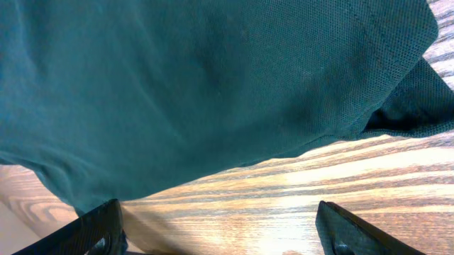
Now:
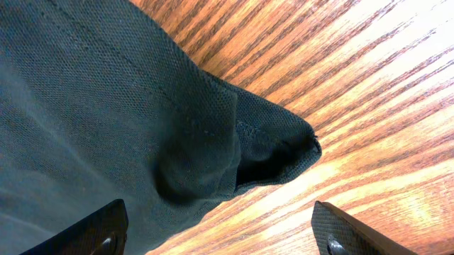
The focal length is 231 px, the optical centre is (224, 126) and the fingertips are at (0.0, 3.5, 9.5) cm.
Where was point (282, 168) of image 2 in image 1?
[418, 126]
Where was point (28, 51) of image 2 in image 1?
out of view
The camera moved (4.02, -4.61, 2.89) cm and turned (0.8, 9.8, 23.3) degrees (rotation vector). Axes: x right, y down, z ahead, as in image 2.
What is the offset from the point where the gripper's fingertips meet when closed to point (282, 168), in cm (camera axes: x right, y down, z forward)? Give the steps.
Same point in image 1: (418, 126)
Lens distortion: small
Without the rotation = (418, 126) rotated by (-0.8, -9.8, -23.3) degrees = (346, 68)
Shift in y = 68 - 168 = -100 px
Pixels from centre = 68 - 126 = -58 px
Depth = (focal length * move down - pixels from centre * move ahead) / shift = (231 * (-4.61) - (-58) * 2.89) / (-100) = (-1064.91 - (-167.62)) / (-100) = -897.29 / (-100) = 9.0 cm
Right of the camera = (x - centre x) * depth / focal length = (282 - 224) * 9.0 / 231 = 2.3 cm
Down from the camera = (y - centre y) * depth / focal length = (168 - 126) * 9.0 / 231 = 1.6 cm
Offset = (right, down, depth) - fingertips = (2.3, 1.6, 9.0) - (0.0, 3.5, 9.5) = (2.3, -1.9, -0.5) cm
Between the fingers? no
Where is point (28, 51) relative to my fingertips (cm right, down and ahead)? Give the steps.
Same point in image 1: out of view, so can't triangulate
Depth by eye ≈ 7.6 cm
Right of the camera = (x - centre x) * depth / focal length = (28 - 224) * 7.6 / 231 = -6.4 cm
Down from the camera = (y - centre y) * depth / focal length = (51 - 126) * 7.6 / 231 = -2.5 cm
Offset = (right, down, depth) - fingertips = (-6.4, -2.5, 7.6) - (0.0, 3.5, 9.5) = (-6.4, -6.0, -1.9) cm
Between the fingers? no
